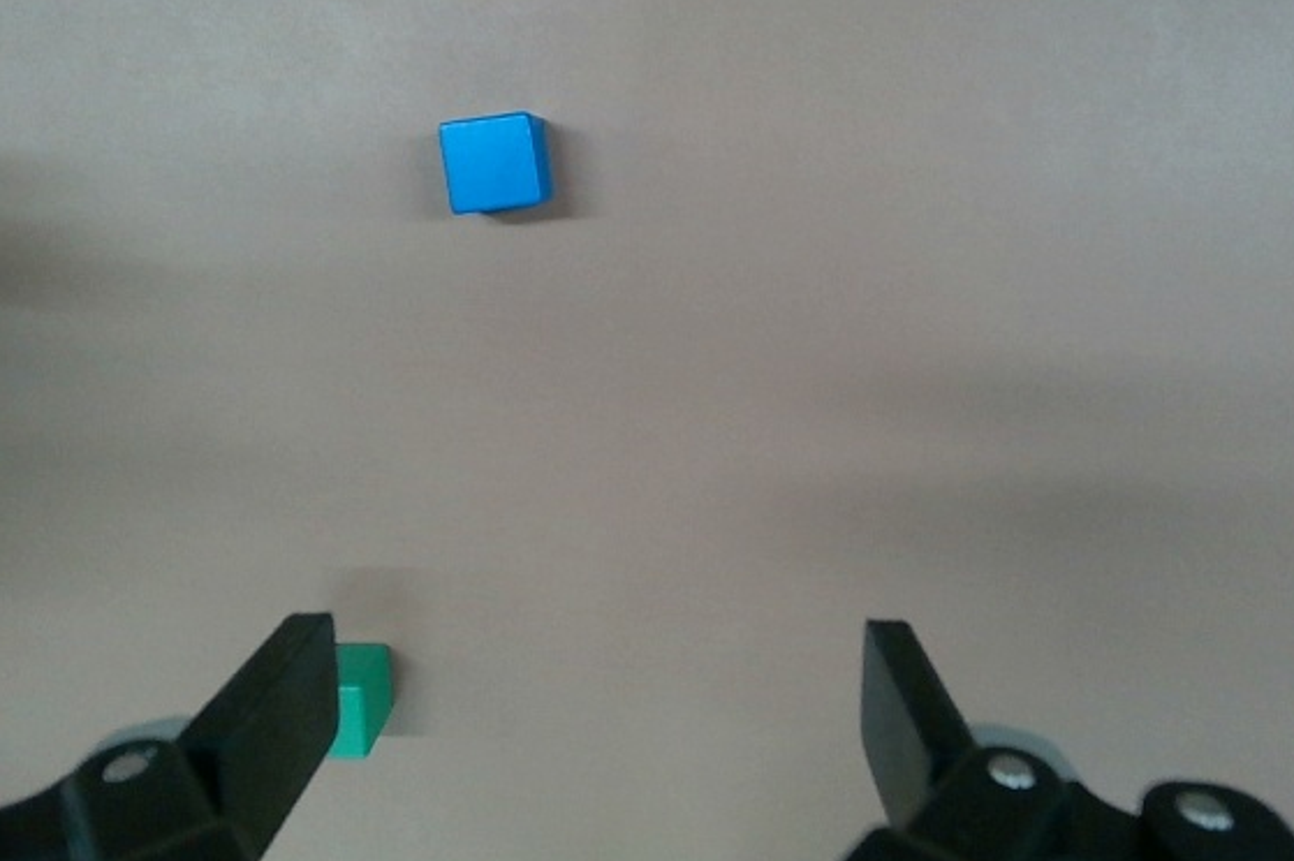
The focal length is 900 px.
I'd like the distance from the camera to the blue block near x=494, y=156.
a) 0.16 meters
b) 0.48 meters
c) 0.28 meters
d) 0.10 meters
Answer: b
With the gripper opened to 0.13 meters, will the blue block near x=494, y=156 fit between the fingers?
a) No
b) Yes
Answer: b
